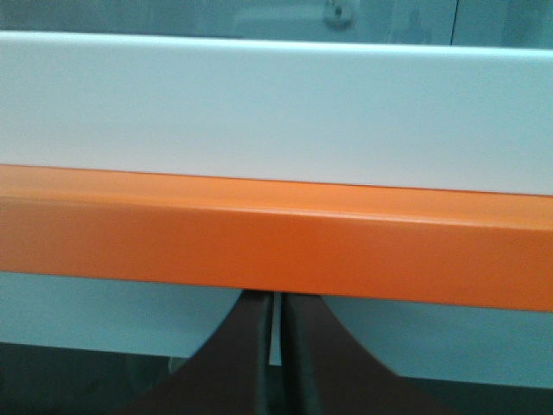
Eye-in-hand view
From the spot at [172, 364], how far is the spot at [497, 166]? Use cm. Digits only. 22.3
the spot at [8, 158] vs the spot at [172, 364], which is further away spot at [172, 364]
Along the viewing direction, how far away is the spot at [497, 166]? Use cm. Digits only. 11.5
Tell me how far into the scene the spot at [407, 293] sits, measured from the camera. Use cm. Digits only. 10.2
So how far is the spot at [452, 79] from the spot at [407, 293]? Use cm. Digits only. 5.4
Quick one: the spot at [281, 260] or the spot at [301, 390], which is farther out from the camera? spot at [281, 260]
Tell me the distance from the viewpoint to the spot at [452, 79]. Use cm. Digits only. 10.7
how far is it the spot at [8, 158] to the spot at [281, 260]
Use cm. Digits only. 9.3
